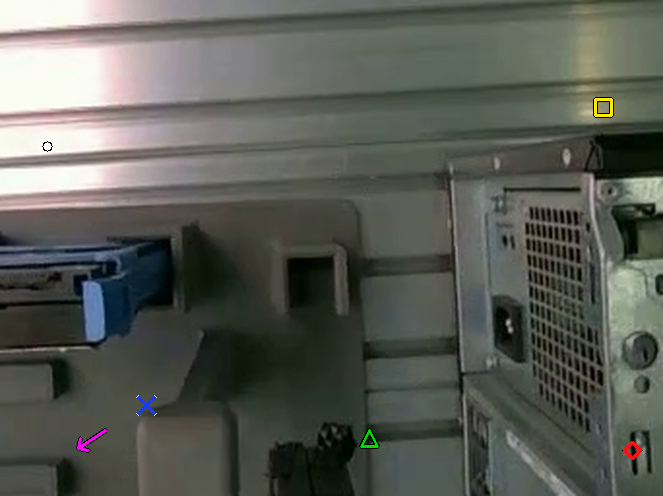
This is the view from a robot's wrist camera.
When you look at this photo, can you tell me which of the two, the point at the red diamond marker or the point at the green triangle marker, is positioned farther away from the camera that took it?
The point at the green triangle marker, it's more distant.
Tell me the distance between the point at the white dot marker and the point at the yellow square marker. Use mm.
It comes to 268mm.
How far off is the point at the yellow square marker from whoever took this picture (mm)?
The camera is 377mm from the point at the yellow square marker.
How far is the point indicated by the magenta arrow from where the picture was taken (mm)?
357mm or so.
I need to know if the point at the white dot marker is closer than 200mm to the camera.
No.
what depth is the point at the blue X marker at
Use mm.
Depth: 360mm.
